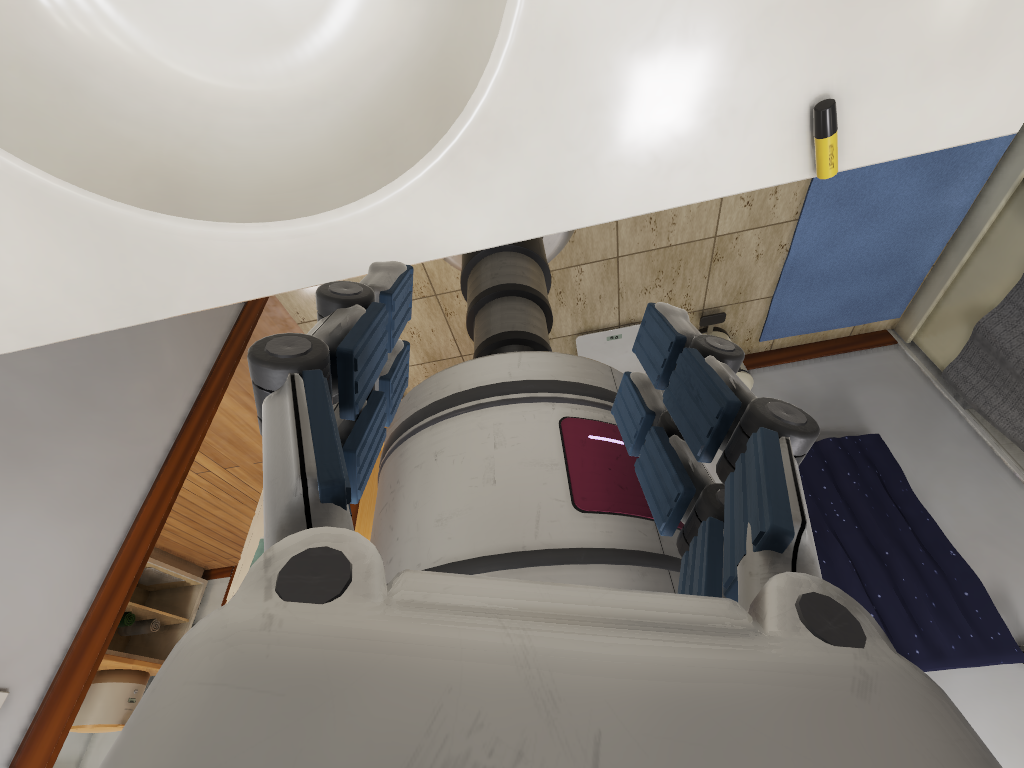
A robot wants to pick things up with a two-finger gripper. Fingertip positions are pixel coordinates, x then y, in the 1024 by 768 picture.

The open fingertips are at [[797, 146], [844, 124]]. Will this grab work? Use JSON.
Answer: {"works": true}

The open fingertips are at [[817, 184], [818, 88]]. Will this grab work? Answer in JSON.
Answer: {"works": true}

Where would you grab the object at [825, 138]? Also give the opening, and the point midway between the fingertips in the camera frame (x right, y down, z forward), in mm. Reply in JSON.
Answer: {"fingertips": [[797, 149], [844, 127]], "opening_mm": 36, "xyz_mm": [266, -211, 380]}

